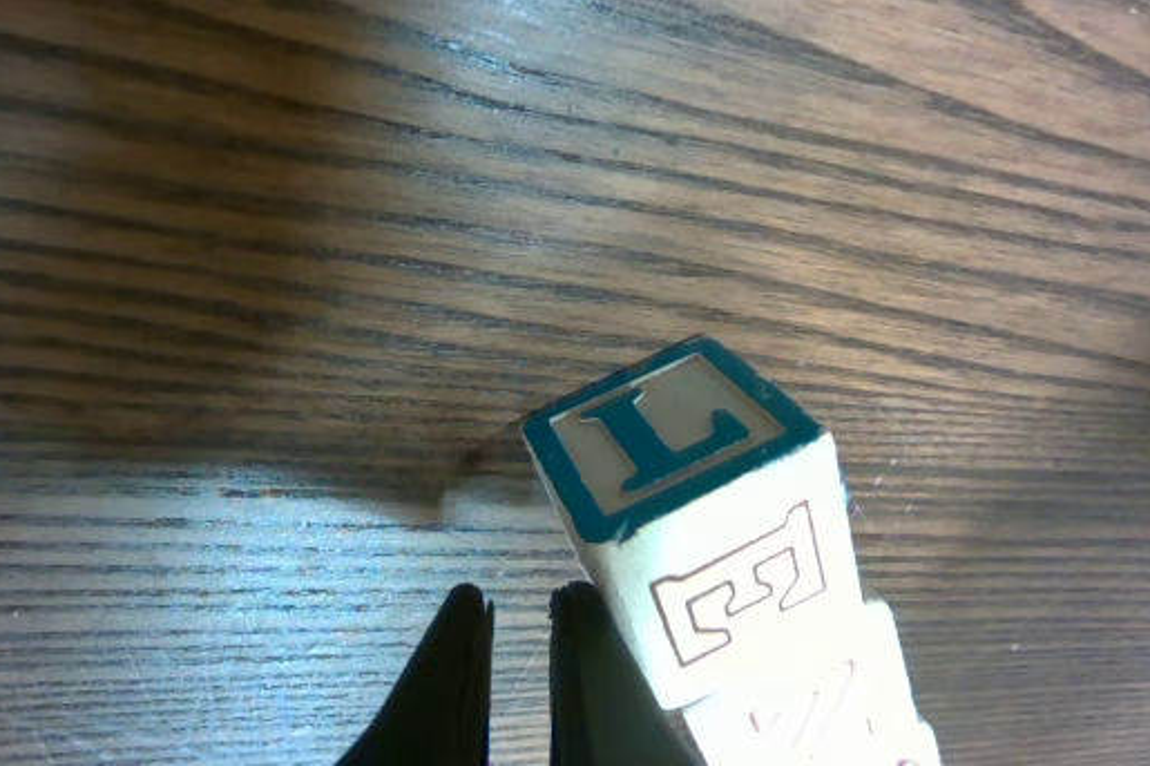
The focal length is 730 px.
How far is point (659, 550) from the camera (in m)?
0.078
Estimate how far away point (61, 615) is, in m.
0.097
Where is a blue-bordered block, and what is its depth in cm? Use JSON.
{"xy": [684, 461], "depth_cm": 8.2}
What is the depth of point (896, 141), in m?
0.099
